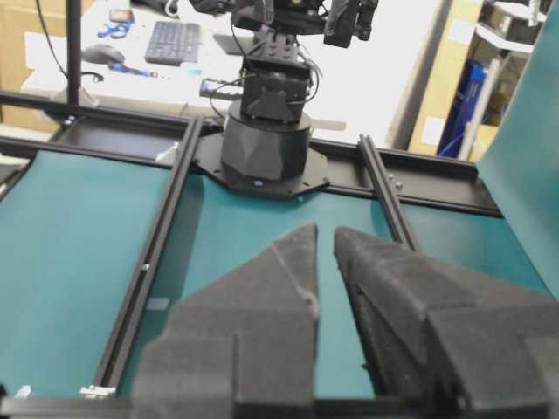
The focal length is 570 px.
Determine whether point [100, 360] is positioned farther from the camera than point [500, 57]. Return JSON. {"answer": false}
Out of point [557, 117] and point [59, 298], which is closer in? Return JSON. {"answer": "point [59, 298]"}
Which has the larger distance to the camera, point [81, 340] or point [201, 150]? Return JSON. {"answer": "point [201, 150]"}
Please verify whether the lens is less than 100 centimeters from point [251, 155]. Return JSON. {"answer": true}
